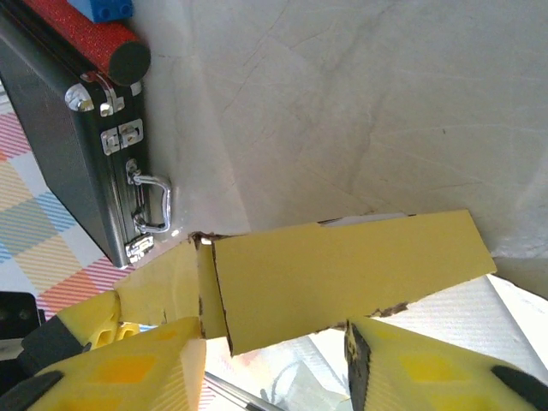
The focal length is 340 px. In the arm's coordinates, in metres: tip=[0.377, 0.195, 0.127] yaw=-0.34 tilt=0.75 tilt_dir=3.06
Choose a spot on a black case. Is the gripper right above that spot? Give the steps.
Black case: at (69, 145)
Going straight down, the gripper lands at: (295, 313)
Gap right in the image ~ -0.309 m
Gap up in the image ~ -0.058 m, after correcting for the viewing angle (in raw pixels, the point is above the landing spot)
Image right, in the arm's axes = (cos(yaw), sin(yaw)) = (cos(-0.34), sin(-0.34)) = (0.943, -0.333)
Image up, in the arm's axes = (-sin(yaw), cos(yaw)) = (0.333, 0.943)
Move = gap right * image right + gap up * image up = -0.309 * (0.943, -0.333) + (-0.058) * (0.333, 0.943) = (-0.311, 0.048) m
Goal = tip + move = (0.377, 0.195) + (-0.311, 0.048) = (0.066, 0.243) m
Distance to move = sqrt((-0.311)**2 + 0.048**2) = 0.315 m
Lined up (within 0.02 m)? 0.315 >= 0.02, so no
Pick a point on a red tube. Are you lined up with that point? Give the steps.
Red tube: at (86, 34)
Going straight down, the gripper lands at: (295, 313)
Gap right in the image ~ -0.260 m
Gap up in the image ~ 0.040 m
Image right, in the arm's axes = (cos(yaw), sin(yaw)) = (cos(-0.34), sin(-0.34)) = (0.943, -0.333)
Image up, in the arm's axes = (-sin(yaw), cos(yaw)) = (0.333, 0.943)
Move = gap right * image right + gap up * image up = -0.260 * (0.943, -0.333) + 0.040 * (0.333, 0.943) = (-0.232, 0.124) m
Goal = tip + move = (0.377, 0.195) + (-0.232, 0.124) = (0.145, 0.319) m
Distance to move = sqrt((-0.232)**2 + 0.124**2) = 0.263 m
Lined up (within 0.02 m)? 0.263 >= 0.02, so no
